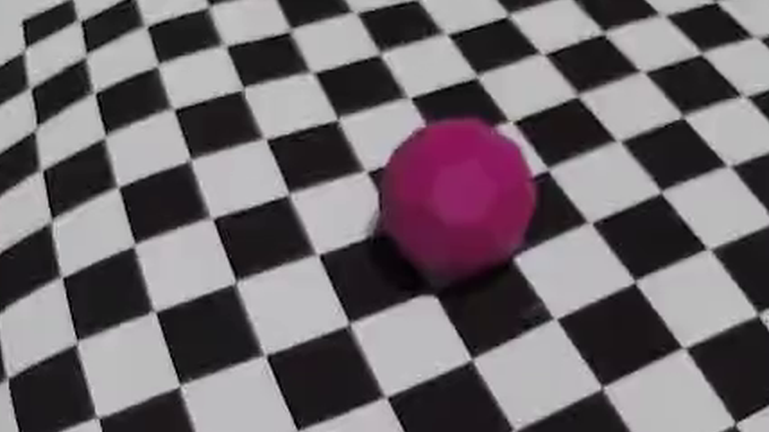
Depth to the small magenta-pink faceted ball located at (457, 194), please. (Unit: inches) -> 7.7 in.
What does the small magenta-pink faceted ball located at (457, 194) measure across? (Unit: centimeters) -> 3.2 cm.
